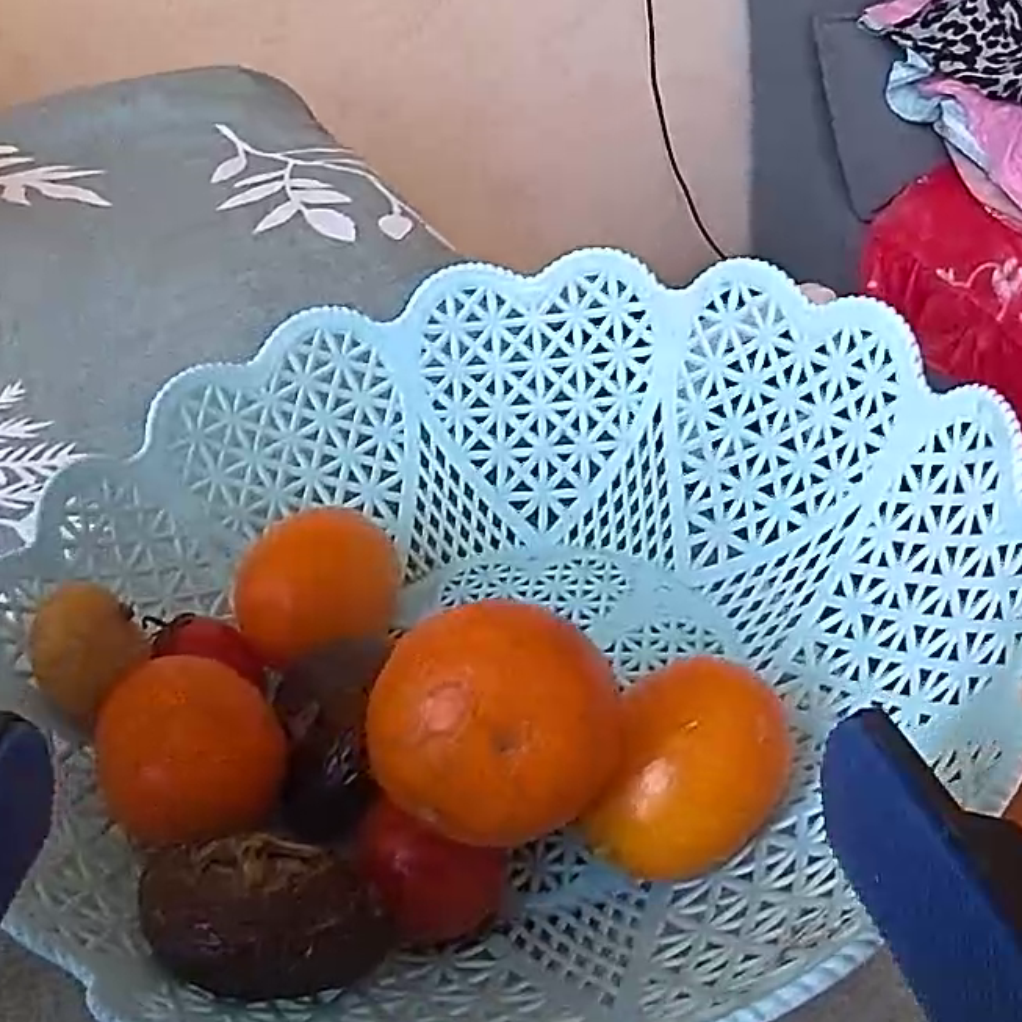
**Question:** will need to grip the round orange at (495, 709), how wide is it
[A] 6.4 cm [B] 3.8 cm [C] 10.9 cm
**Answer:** B

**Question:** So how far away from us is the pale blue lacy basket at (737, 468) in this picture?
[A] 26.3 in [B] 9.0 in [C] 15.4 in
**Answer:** B

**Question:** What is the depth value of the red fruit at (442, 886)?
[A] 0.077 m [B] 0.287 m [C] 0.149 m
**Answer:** C

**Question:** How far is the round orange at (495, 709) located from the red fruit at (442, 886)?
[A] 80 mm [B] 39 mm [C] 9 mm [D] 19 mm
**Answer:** B

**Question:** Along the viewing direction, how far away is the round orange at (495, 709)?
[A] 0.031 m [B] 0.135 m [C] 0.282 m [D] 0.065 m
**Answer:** B

